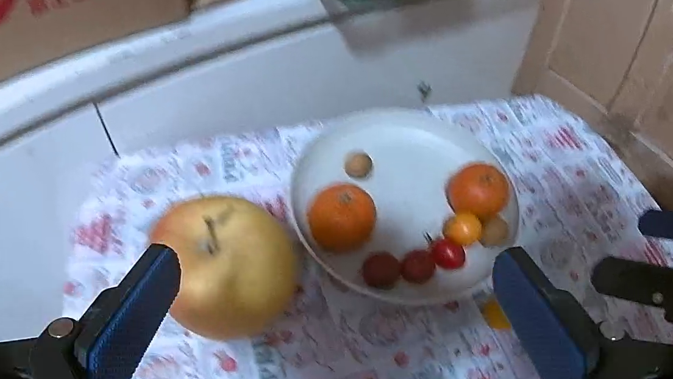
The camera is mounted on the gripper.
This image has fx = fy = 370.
If the picture were mirrored vertically, on which side of the small orange fruit at x=343, y=210 would the yellow apple show up, right or left?
A. left
B. right
Answer: A
A list of the two items meant to run from right to left was accidentally written left to right. Which item heads that mistaken list, the yellow apple or the small orange fruit at x=343, y=210?
A. the yellow apple
B. the small orange fruit
Answer: A
